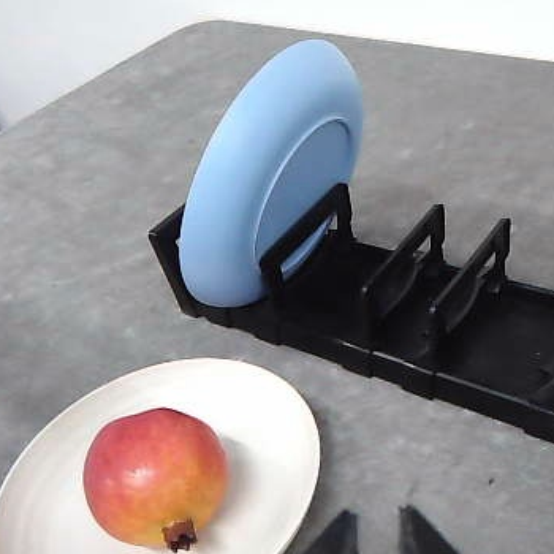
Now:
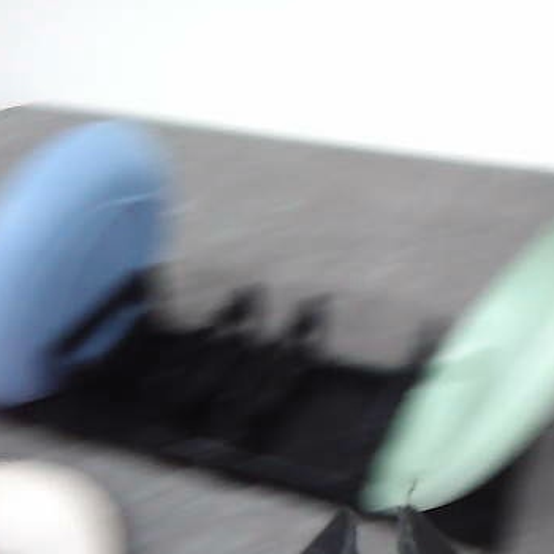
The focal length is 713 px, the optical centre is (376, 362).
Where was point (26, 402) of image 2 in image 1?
[239, 306]
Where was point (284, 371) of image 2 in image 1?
[470, 291]
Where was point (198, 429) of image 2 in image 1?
[387, 342]
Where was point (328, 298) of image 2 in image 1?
[510, 220]
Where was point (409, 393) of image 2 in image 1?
out of view
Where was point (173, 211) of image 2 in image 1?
[361, 127]
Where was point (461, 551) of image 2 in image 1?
out of view
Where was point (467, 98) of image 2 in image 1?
out of view
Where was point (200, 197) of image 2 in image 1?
[382, 113]
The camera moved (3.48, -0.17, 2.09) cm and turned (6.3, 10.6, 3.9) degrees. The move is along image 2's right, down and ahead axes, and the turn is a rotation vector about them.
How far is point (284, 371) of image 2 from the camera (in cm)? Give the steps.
Match in image 1: (470, 291)
Lens distortion: small
Corrected for the turn = (470, 291) rotated by (-6.3, -10.6, -3.9) degrees = (335, 368)
Disparity in x = 335 - 284 = 51 px
Pixels from centre = 335 - 376 = -41 px
Depth = (focal length * move right - pixels from centre * move ahead) / disparity = (713 * 3.48 - (-41) * 2.09) / 51 = (2481.24 - (-85.69)) / 51 = 2566.93 / 51 = 50.3 cm
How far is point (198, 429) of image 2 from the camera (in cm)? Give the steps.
Match in image 1: (387, 342)
Lens distortion: small
Corrected for the turn = (387, 342) rotated by (-6.3, -10.6, -3.9) degrees = (255, 425)
Disparity in x = 255 - 198 = 57 px
Pixels from centre = 255 - 376 = -121 px
Depth = (focal length * move right - pixels from centre * move ahead) / disparity = (713 * 3.48 - (-121) * 2.09) / 57 = (2481.24 - (-252.89)) / 57 = 2734.13 / 57 = 48.0 cm
